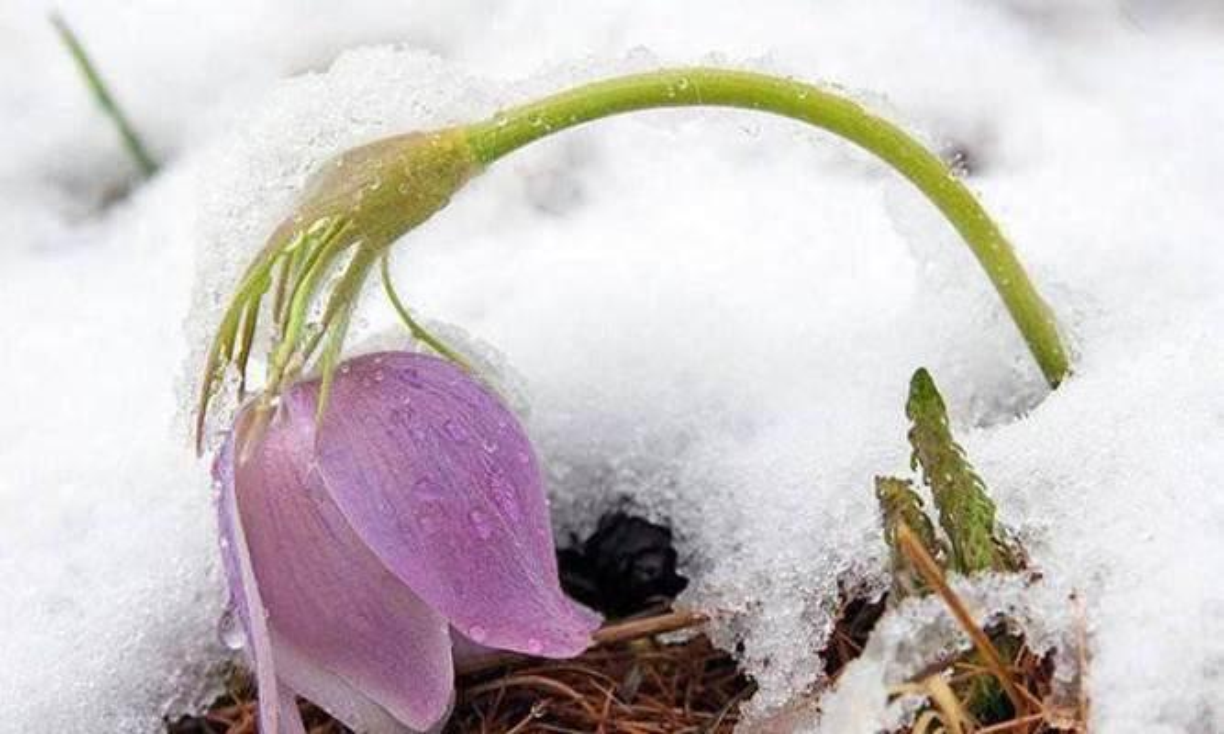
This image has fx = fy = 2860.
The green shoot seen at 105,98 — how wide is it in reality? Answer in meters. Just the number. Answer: 0.002
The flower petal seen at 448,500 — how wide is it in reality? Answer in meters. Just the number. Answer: 0.017
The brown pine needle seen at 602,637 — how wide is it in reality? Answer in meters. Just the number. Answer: 0.002
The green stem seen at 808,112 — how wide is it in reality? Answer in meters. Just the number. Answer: 0.003
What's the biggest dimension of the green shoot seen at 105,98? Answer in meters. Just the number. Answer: 0.024
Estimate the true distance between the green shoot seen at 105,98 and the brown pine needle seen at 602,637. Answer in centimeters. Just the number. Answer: 10.3
